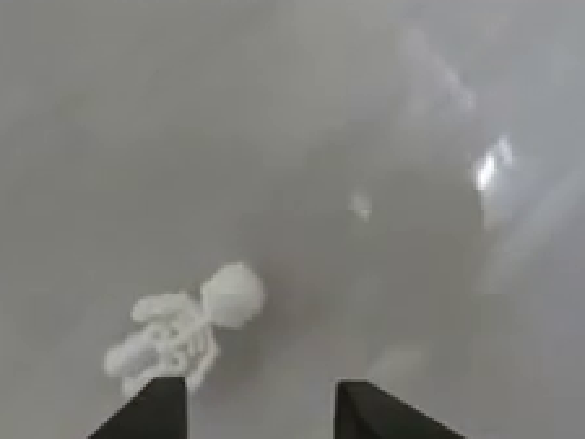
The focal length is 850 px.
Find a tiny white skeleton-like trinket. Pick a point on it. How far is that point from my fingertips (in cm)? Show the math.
Where the fingertips would meet: at (265, 418), depth ≈ 11.0 cm
Tiny white skeleton-like trinket: at (185, 326), depth ≈ 17.2 cm
Forward = object depth - fingertip depth = 17.2 - 11.0 = 6.2 cm
Right of the fingertips ≈ -1.0 cm
Down from the fingertips ≈ -0.8 cm
Straight-line distance = √(forward² + right² + down²) = √(6.2² + (-1.0)² + (-0.8)²) = 6.3 cm
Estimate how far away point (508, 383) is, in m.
0.179
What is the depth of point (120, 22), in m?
0.168
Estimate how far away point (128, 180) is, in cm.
17.4
